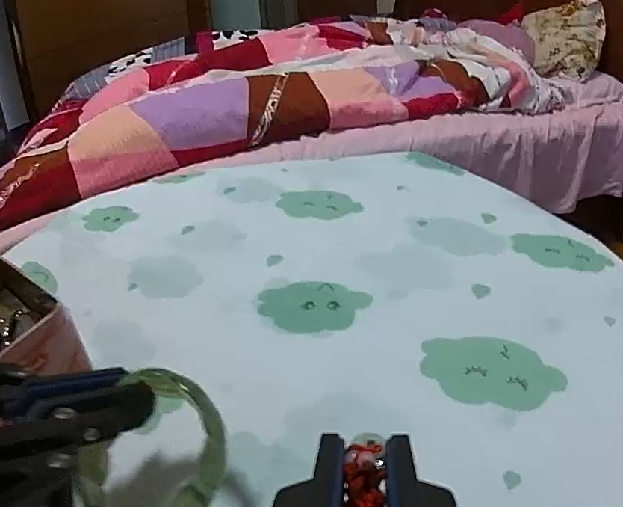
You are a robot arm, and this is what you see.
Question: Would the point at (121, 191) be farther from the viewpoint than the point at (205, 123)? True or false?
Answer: False.

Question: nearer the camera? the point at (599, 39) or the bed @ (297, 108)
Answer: bed @ (297, 108)

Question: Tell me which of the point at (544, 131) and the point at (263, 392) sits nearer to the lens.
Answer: point at (263, 392)

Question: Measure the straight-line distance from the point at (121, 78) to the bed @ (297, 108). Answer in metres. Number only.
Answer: 0.533

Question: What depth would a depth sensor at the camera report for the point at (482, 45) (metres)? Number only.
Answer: 1.262

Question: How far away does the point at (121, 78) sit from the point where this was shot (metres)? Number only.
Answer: 1.114

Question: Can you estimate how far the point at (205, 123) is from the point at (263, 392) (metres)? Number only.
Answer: 0.803

